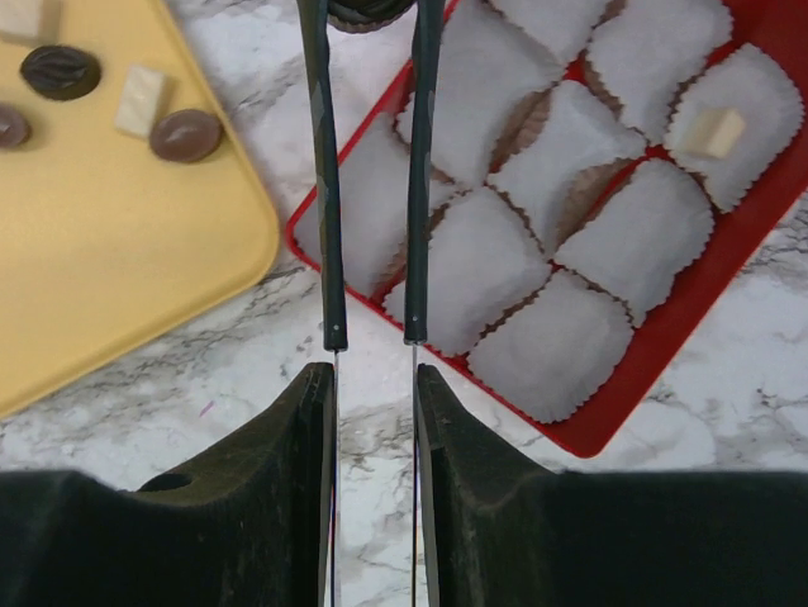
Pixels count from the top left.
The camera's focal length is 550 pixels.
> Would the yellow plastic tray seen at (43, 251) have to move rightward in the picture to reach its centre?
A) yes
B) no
A) yes
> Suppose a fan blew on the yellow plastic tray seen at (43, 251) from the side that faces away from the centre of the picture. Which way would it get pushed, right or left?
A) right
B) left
A) right
